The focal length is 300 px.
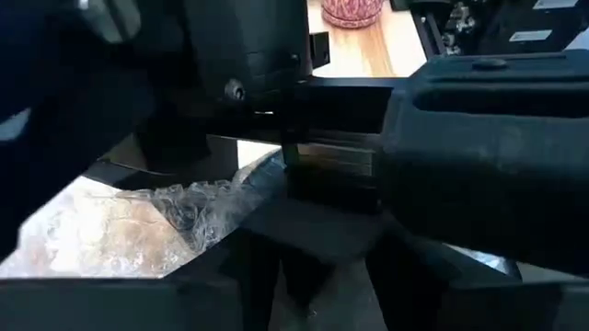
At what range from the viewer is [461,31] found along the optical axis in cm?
29.4

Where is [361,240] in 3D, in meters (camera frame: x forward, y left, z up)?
(0.073, -0.016, -0.018)

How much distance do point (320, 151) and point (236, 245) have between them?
3.8 cm

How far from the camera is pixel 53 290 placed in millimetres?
33

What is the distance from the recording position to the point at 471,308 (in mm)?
50

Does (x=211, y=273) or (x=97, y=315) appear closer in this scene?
(x=97, y=315)

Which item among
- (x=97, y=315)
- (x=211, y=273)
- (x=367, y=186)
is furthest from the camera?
(x=367, y=186)

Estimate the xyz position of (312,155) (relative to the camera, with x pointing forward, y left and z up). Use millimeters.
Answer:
(94, -5, 4)

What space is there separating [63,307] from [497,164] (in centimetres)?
5.9

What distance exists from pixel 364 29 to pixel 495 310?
284 mm

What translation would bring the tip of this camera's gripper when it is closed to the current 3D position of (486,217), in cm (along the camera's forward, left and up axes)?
(-6.2, -2.0, 1.1)

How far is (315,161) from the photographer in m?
0.095

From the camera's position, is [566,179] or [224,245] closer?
[566,179]

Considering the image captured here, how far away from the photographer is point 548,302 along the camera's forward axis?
0.120 ft

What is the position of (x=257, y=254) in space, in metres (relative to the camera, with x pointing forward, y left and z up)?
(0.068, 0.009, -0.019)

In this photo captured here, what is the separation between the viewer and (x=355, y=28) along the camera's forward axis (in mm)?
282

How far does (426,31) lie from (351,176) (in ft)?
0.828

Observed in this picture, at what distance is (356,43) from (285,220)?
24.1cm

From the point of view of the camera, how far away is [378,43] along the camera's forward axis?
0.897 feet

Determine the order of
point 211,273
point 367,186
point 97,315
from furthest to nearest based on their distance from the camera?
point 367,186
point 211,273
point 97,315

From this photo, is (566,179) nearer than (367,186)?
Yes

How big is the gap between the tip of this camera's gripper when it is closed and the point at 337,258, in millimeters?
42

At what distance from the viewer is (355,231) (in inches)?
2.99

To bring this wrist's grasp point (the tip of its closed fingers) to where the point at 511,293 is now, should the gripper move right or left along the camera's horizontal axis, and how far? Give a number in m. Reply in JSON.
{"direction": "right", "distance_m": 0.020}

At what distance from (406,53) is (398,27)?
0.034 m

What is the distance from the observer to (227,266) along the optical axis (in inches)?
2.46
